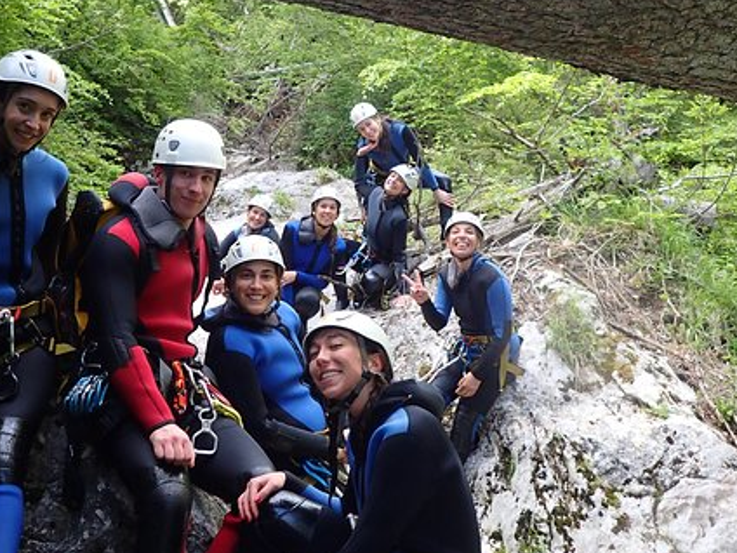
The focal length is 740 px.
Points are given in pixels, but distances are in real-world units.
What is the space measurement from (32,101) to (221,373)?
6.21 feet

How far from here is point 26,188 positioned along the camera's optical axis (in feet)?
12.2

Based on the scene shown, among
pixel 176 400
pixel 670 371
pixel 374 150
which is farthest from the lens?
pixel 374 150

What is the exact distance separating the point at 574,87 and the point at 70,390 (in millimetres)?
8157

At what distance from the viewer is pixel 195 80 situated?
15523 mm

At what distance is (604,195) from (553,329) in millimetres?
2421

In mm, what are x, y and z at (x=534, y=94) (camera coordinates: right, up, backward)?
(2379, 2603, -10867)

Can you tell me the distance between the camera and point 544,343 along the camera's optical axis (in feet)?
23.1

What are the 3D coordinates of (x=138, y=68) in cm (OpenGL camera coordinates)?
(-429, 386, -1388)

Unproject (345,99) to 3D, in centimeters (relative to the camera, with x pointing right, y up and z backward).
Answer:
(-58, 429, -1830)

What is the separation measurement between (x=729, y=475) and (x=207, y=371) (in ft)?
12.4

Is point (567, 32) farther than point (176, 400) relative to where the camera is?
No

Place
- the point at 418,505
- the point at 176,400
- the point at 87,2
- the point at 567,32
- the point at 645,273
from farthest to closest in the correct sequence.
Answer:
the point at 87,2 > the point at 645,273 > the point at 176,400 > the point at 418,505 > the point at 567,32

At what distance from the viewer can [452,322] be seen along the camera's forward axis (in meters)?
8.23

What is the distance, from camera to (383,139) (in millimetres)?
10099

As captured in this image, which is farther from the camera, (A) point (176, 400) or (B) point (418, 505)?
(A) point (176, 400)

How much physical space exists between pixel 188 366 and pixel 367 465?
124cm

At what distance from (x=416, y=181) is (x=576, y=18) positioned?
7.04 m

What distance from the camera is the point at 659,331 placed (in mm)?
7186

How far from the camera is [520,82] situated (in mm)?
8868

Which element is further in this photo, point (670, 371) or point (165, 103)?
point (165, 103)

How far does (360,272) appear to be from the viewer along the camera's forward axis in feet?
31.0

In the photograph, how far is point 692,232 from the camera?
27.7 ft
